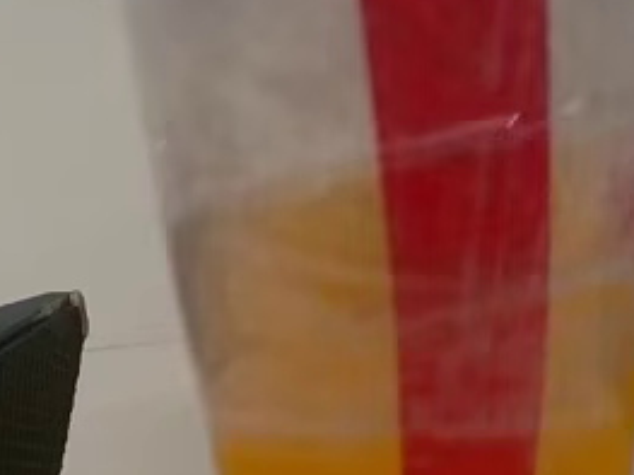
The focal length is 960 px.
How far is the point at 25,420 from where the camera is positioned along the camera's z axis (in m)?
0.081

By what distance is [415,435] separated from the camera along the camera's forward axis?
0.299 ft

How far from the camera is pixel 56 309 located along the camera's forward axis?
0.091 m

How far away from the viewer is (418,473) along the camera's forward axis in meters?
0.091
